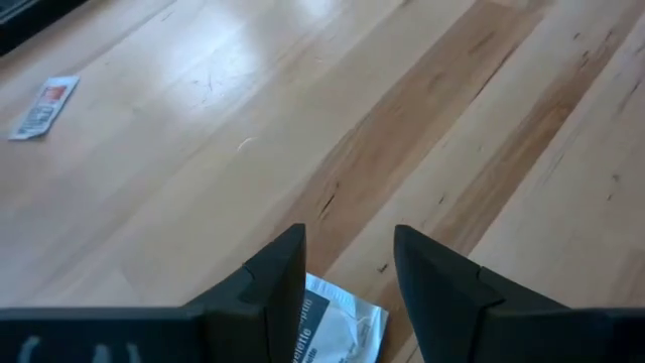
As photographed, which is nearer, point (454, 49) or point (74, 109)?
point (454, 49)

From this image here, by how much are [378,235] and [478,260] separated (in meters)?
0.04

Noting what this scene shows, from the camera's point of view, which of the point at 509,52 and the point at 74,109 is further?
the point at 74,109

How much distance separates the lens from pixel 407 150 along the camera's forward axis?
175 millimetres

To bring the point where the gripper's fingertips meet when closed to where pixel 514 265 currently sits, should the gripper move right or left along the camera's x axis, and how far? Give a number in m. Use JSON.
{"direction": "right", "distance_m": 0.071}

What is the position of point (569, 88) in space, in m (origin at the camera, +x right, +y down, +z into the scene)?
(0.133, -0.053, 0.176)

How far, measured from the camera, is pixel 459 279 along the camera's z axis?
0.07 metres

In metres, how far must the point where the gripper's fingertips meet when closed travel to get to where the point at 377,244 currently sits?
0.05

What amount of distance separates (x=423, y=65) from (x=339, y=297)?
0.15 m

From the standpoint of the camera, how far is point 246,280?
66mm

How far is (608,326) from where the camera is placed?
0.119 ft

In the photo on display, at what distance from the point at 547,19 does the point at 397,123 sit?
12.1cm

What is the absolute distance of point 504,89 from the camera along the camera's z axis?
183 millimetres

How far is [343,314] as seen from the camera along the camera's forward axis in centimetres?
14.0

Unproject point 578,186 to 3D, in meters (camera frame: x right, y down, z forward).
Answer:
(0.118, 0.001, 0.150)

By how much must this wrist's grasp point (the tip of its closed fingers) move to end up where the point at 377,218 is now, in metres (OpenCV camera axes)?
(0.016, -0.003, 0.050)

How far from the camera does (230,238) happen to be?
0.17 metres

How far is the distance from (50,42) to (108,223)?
222 mm

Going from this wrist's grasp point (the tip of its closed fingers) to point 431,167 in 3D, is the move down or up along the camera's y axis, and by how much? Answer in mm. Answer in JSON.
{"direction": "up", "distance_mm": 28}

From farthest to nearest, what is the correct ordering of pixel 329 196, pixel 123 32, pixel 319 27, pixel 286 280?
pixel 123 32
pixel 319 27
pixel 329 196
pixel 286 280

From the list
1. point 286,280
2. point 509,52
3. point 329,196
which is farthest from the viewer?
point 509,52

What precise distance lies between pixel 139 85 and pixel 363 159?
18.2 cm

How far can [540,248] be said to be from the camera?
0.14 m

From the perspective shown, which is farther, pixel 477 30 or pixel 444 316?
pixel 477 30

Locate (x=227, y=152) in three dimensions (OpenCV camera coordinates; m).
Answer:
(-0.059, -0.019, 0.196)

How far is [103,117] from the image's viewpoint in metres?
0.23

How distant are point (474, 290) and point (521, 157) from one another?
124 millimetres
